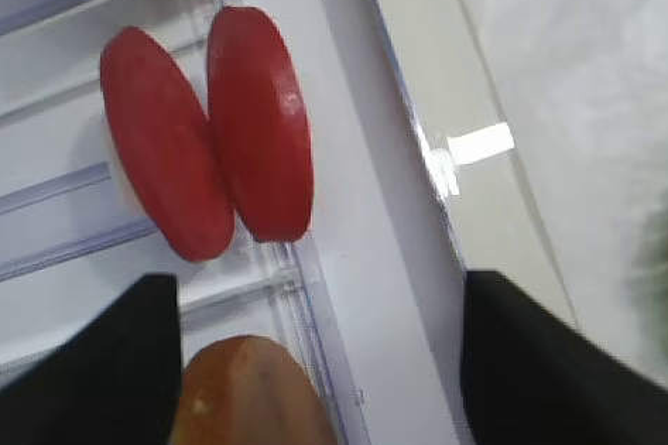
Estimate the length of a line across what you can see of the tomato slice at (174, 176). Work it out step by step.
True size ≈ 8.3 cm
Endpoints: (128, 27), (200, 260)
Apparent size = √((200 - 128)² + (260 - 27)²) = 244 px
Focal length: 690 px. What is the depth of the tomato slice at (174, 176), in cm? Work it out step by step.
Distance from the camera = focal length × true size / apparent size = 690 × 8.3 / 244 = 23.5 cm
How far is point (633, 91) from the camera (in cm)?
25.4
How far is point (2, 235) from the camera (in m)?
0.307
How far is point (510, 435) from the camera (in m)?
0.096
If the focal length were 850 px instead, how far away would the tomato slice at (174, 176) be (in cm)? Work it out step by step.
Distance from the camera = focal length × true size / apparent size = 850 × 8.3 / 244 = 28.9 cm
